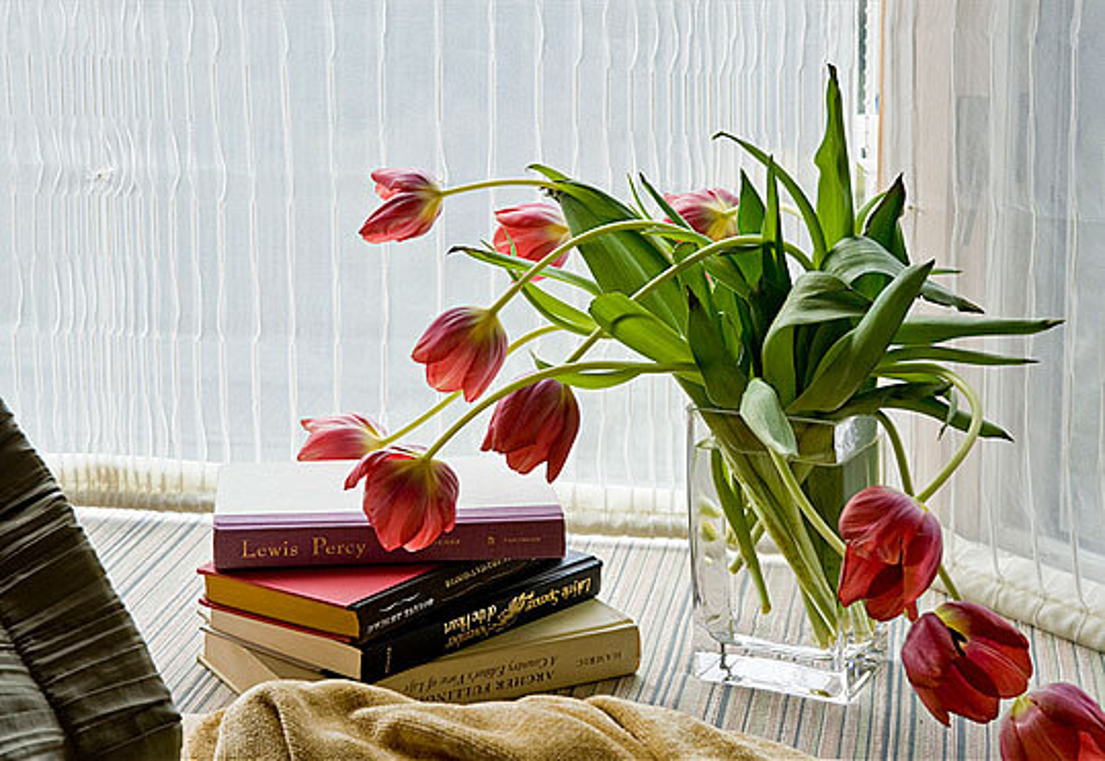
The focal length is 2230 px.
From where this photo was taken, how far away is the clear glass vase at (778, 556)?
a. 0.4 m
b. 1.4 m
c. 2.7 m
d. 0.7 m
b. 1.4 m
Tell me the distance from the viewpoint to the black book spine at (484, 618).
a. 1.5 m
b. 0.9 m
a. 1.5 m
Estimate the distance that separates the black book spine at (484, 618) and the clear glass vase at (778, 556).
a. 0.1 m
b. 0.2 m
b. 0.2 m
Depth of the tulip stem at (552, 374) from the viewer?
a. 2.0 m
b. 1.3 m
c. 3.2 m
b. 1.3 m
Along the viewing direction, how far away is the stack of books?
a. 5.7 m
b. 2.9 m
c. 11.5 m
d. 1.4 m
d. 1.4 m
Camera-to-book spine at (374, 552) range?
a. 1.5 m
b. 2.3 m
a. 1.5 m
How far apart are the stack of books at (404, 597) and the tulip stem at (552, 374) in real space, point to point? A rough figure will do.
0.2 m
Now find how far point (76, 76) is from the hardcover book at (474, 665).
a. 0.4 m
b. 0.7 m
b. 0.7 m
